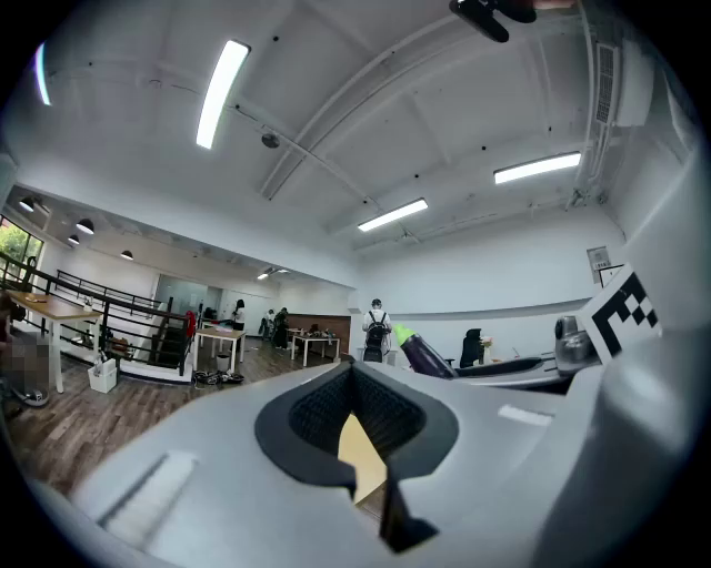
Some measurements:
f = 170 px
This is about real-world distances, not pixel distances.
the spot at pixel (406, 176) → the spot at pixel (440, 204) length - 1.011 meters.
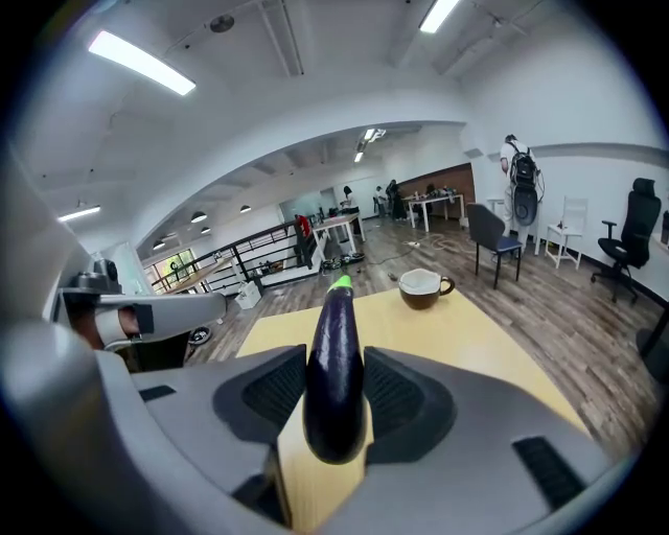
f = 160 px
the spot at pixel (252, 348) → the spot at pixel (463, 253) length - 2.806 meters.
